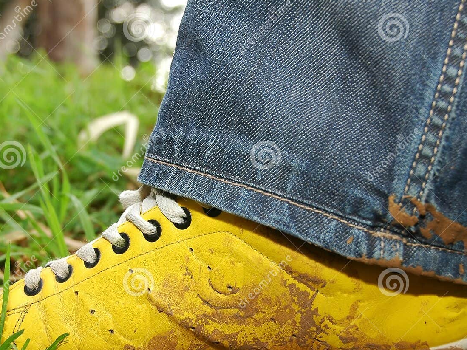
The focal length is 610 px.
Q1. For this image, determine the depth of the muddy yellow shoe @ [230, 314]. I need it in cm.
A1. Approximately 29.6 cm

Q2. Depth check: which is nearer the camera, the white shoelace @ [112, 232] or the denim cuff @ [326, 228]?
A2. The denim cuff

